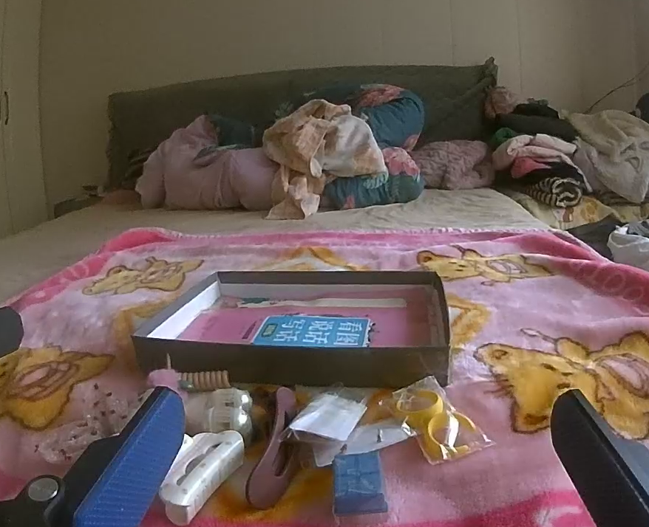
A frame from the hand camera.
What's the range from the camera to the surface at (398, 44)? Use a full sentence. In camera coordinates, the surface at (398, 44) has a depth of 225 cm.
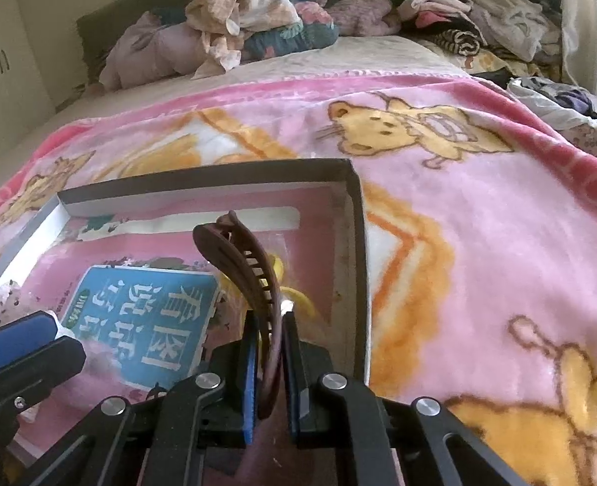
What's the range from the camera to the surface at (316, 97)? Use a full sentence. In camera coordinates, the surface at (316, 97) has a depth of 43 cm.
